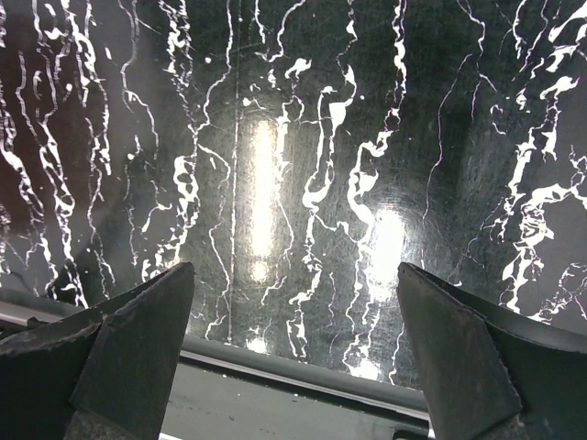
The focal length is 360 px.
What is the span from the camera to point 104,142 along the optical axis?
1.183ft

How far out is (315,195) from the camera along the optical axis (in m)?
0.319

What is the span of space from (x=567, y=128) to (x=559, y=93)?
25mm

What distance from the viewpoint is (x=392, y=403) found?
0.371 meters

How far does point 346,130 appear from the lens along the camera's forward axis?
29.6 cm

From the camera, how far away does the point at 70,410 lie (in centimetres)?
7.0

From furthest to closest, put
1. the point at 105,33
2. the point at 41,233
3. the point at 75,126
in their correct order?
1. the point at 41,233
2. the point at 75,126
3. the point at 105,33

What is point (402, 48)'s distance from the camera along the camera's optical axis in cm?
26.7

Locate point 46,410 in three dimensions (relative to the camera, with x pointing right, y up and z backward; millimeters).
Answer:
(-45, -34, -64)

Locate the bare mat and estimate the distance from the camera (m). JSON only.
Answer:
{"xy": [293, 312], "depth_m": 0.362}

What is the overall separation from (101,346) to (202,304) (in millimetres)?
320

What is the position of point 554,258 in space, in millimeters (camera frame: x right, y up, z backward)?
(205, -28, -283)

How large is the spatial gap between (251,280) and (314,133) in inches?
6.26

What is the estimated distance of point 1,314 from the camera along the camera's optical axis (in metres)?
0.485

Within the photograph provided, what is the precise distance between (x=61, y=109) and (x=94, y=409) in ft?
1.243

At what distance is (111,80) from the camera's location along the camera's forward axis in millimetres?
338

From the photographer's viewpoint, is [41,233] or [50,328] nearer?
[50,328]

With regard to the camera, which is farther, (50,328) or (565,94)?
(565,94)
